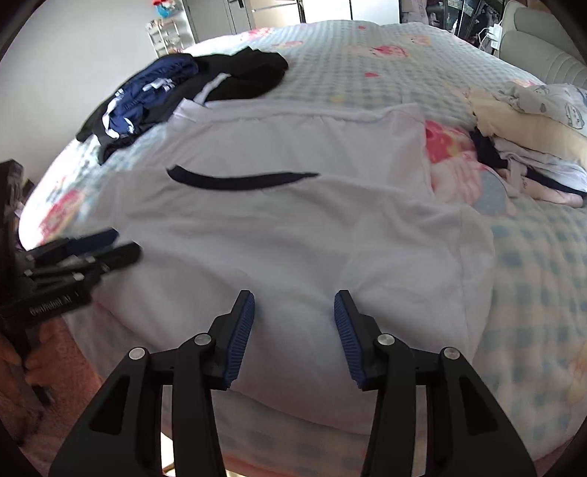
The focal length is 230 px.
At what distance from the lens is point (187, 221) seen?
0.175 metres

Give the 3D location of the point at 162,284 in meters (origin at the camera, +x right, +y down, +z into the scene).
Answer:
(-0.095, 0.034, 0.145)

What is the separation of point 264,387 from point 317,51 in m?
0.763

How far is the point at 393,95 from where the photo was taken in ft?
0.967

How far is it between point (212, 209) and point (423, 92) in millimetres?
407

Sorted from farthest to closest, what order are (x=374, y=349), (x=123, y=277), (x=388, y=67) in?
(x=388, y=67), (x=123, y=277), (x=374, y=349)

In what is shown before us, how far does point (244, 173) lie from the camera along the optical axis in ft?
0.688

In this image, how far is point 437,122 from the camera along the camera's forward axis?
0.813 feet

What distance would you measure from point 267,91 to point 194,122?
150 millimetres

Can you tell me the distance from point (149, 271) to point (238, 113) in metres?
0.260

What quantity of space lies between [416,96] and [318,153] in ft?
0.842

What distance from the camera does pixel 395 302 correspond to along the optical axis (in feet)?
0.353

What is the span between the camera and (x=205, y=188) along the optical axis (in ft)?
0.620

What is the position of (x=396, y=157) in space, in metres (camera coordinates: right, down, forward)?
(0.098, -0.077, 0.193)

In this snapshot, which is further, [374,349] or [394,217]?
[394,217]

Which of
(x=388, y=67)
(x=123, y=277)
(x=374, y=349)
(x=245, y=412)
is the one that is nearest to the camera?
(x=374, y=349)

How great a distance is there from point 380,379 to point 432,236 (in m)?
0.097

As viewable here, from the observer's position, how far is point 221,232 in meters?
0.162

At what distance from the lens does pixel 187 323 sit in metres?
0.127

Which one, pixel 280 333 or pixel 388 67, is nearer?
pixel 280 333

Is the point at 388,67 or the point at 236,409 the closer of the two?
the point at 236,409

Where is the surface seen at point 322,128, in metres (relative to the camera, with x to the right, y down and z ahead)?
(0.034, -0.127, 0.242)

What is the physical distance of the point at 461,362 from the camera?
57mm
